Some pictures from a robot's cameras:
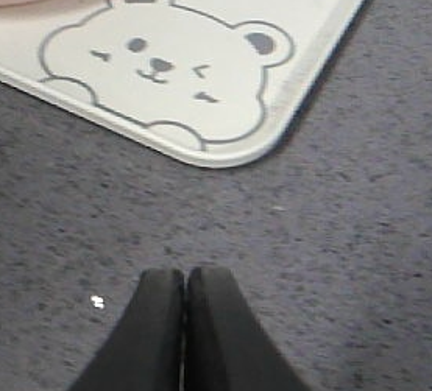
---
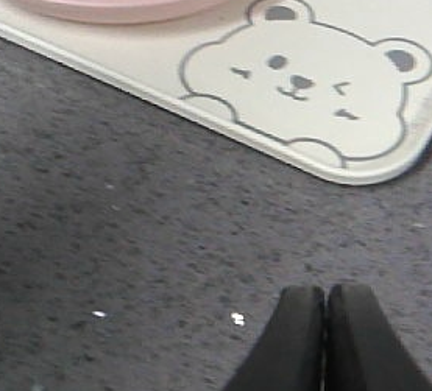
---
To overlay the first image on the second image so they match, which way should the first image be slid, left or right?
Right
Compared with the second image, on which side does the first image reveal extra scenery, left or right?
Right
